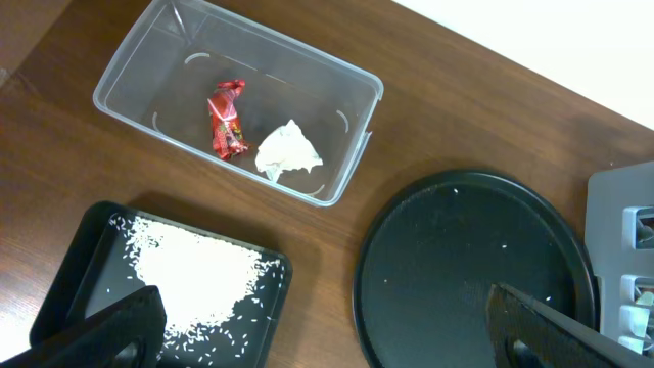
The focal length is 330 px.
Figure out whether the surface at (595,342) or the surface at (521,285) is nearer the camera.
the surface at (595,342)
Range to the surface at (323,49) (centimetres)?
53.7 cm
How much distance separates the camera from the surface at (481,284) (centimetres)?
48.4 cm
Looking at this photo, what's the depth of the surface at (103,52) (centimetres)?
49.4 cm
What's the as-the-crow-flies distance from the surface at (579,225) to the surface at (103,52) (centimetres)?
78.7 cm
